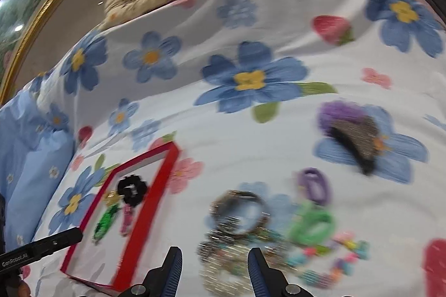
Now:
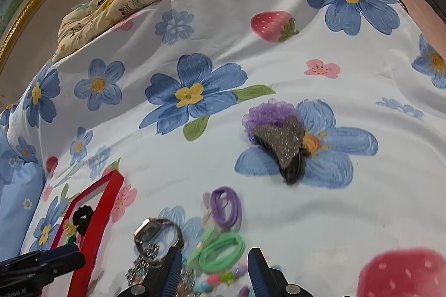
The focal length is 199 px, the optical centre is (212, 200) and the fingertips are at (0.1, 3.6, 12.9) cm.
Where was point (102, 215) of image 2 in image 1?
[160, 185]
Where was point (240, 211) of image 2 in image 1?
[330, 192]
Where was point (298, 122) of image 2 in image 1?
[375, 123]
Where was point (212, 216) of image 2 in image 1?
[303, 193]
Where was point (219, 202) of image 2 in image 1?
[309, 182]
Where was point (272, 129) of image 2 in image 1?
[351, 125]
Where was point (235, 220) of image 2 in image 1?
[325, 200]
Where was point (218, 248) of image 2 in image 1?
[313, 223]
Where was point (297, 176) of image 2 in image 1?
[371, 169]
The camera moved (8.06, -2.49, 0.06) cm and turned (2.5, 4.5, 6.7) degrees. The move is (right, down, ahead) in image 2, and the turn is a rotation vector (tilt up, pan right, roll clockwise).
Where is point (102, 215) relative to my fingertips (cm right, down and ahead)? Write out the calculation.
Match in image 1: (160, 185)
Lens distortion: too large to triangulate
Depth by eye ≈ 30.9 cm
Right of the camera ≈ -19.3 cm
Down from the camera ≈ 2.5 cm
Offset = (right, down, depth) − fingertips = (-19.3, 2.5, 30.9) − (0.1, 3.6, 12.9) = (-19.4, -1.1, 18.0) cm
Between the fingers? no
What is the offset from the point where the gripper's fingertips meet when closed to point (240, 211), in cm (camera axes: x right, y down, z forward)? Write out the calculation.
Match in image 1: (330, 192)
Lens distortion: too large to triangulate
Depth by eye ≈ 19.8 cm
Right of the camera = (x − centre x) × depth / focal length = (240 − 212) × 19.8 / 199 = 2.8 cm
Down from the camera = (y − centre y) × depth / focal length = (211 − 200) × 19.8 / 199 = 1.1 cm
Offset = (right, down, depth) − fingertips = (2.8, 1.1, 19.8) − (0.1, 3.6, 12.9) = (2.7, -2.5, 6.9) cm
Between the fingers? no
